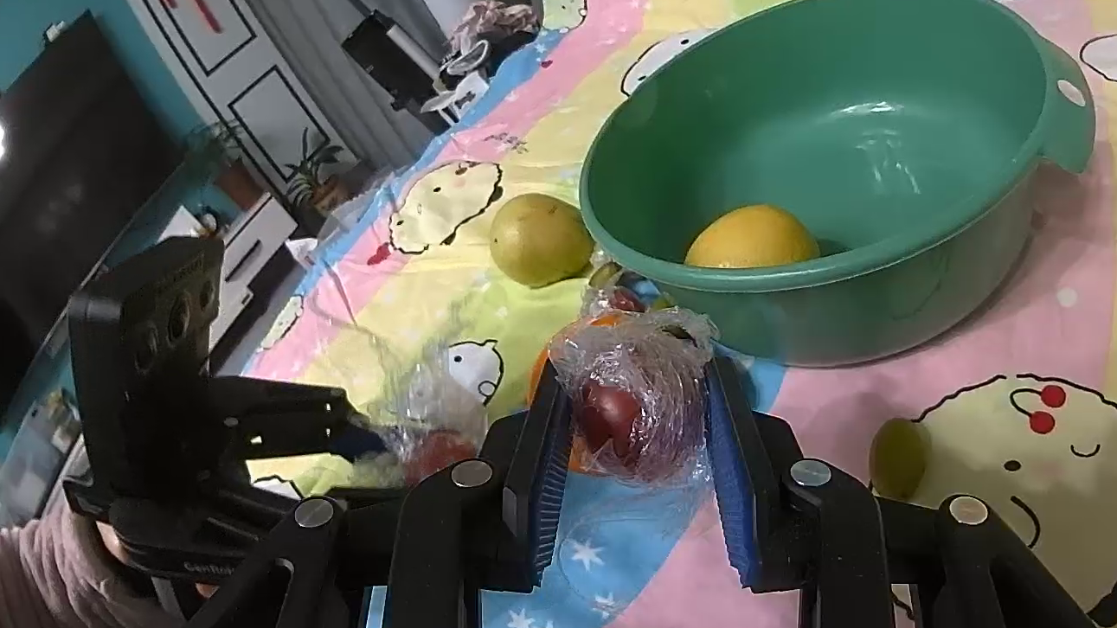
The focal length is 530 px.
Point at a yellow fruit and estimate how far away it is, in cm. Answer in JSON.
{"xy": [759, 235], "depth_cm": 19.5}
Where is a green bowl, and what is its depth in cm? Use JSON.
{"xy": [898, 118], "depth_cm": 26.1}
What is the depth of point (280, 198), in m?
1.964
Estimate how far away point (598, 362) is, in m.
0.108
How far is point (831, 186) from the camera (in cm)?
26.4
